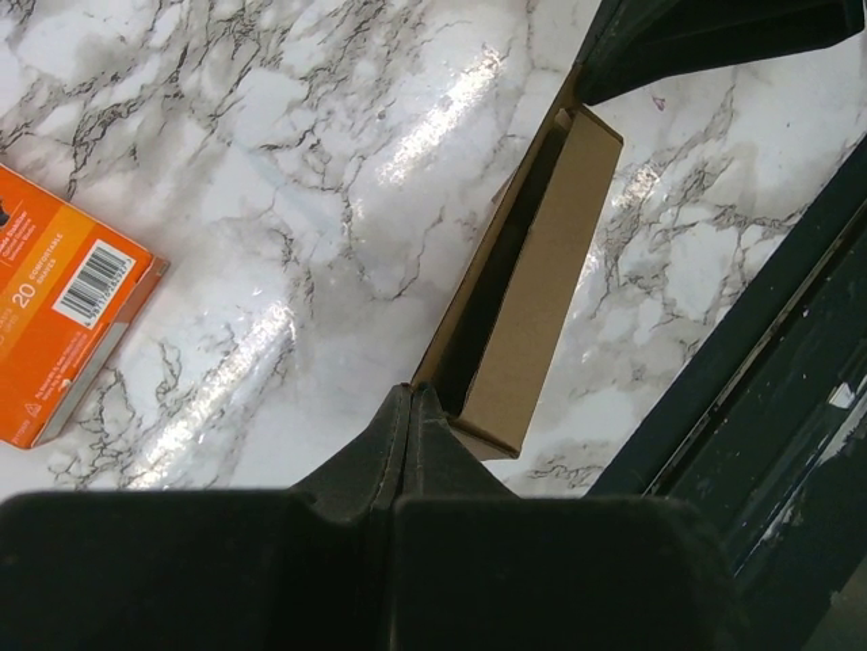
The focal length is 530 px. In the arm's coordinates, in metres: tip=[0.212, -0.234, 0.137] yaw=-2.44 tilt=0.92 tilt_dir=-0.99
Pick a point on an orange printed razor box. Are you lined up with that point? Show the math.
Orange printed razor box: pixel (76, 281)
Spot straight below the gripper: (388, 378)
Gap right in the image: about -0.135 m
Gap up in the image: about 0.045 m
Image right, in the arm's axes = (cos(yaw), sin(yaw)) = (cos(-2.44), sin(-2.44)) = (-0.764, -0.645)
Image up, in the arm's axes = (-sin(yaw), cos(yaw)) = (0.645, -0.764)
Move = gap right * image right + gap up * image up = -0.135 * (-0.764, -0.645) + 0.045 * (0.645, -0.764) = (0.132, 0.053) m
Goal = tip + move = (0.212, -0.234) + (0.132, 0.053) = (0.344, -0.181) m
Length of the move = sqrt(0.132^2 + 0.053^2) = 0.142 m
Lined up (within 0.02 m)? 0.142 >= 0.02, so no
